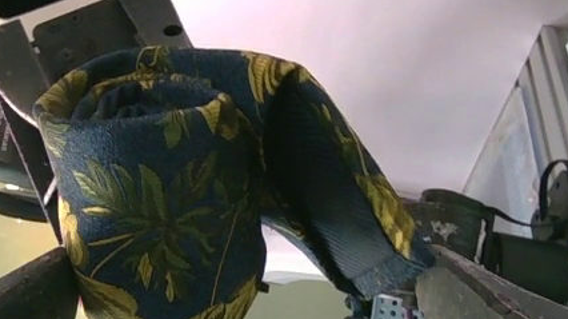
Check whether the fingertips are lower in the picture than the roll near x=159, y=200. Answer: yes
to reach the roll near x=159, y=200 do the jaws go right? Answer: no
